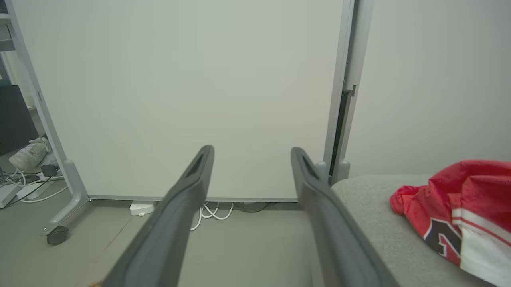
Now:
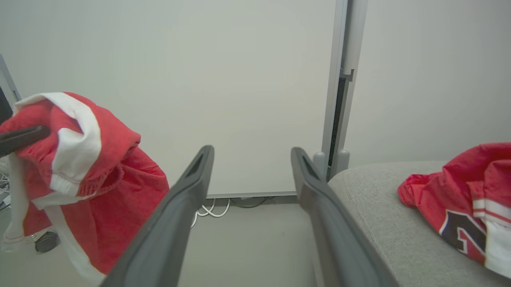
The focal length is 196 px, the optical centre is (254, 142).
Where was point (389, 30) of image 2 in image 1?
[389, 51]
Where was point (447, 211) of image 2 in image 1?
[431, 219]
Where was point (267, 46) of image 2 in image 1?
[275, 61]
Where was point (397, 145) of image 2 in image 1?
[396, 158]
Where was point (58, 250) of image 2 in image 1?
[68, 244]
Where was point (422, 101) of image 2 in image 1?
[421, 117]
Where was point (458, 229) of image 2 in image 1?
[439, 234]
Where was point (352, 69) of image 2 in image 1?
[354, 85]
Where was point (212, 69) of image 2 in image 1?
[223, 80]
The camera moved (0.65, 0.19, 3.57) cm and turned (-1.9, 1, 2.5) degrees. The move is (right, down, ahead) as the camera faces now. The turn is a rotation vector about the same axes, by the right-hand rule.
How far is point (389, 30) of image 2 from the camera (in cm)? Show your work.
Match in image 1: (389, 51)
Lens distortion: small
With the camera's turn undone = (389, 51) rotated by (1.9, -1, -2.5) degrees = (382, 38)
Shift in y = 38 − 30 = 8 px, too small to triangulate
Estimated depth ≈ 48.8 cm
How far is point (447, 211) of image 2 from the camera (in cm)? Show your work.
Match in image 1: (431, 219)
Lens distortion: too large to triangulate
Estimated depth ≈ 21.5 cm
